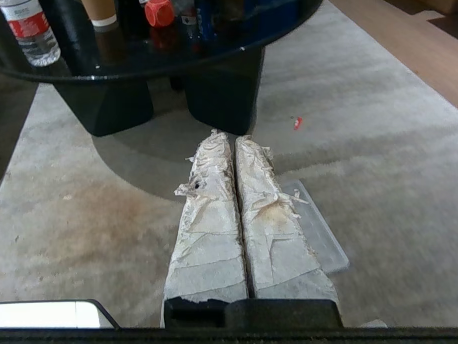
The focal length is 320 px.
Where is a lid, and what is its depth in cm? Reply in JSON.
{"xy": [322, 239], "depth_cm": 78.3}
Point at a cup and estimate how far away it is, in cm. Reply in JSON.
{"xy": [97, 4], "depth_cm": 71.4}
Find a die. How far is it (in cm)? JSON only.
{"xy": [160, 11], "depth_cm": 68.3}
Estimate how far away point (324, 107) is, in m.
1.12
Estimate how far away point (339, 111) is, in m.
1.09
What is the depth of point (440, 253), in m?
0.73
